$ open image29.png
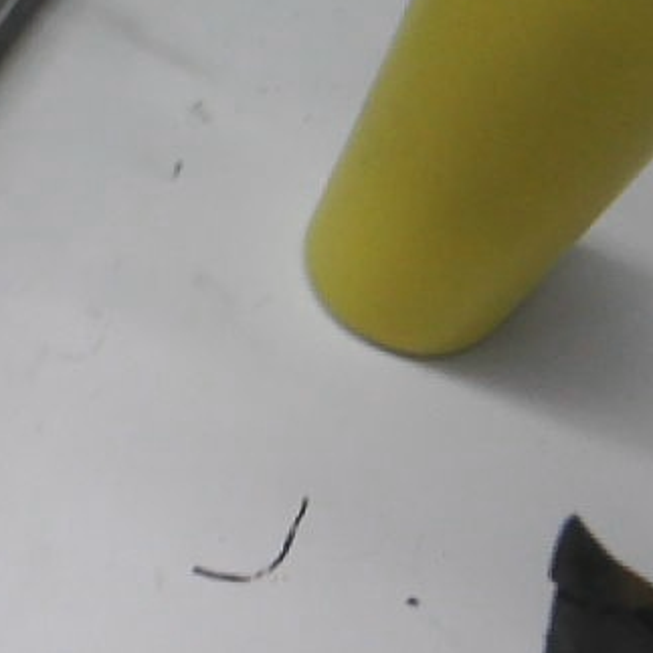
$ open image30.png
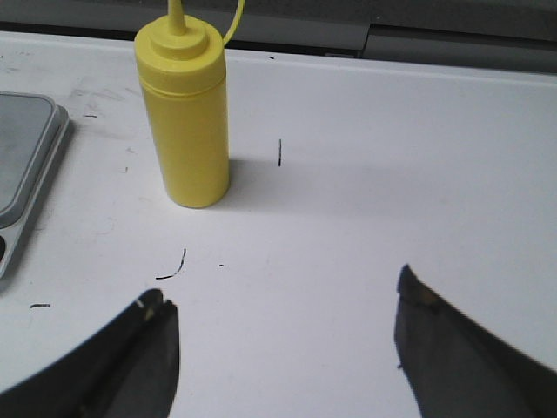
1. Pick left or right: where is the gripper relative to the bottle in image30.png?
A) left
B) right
B
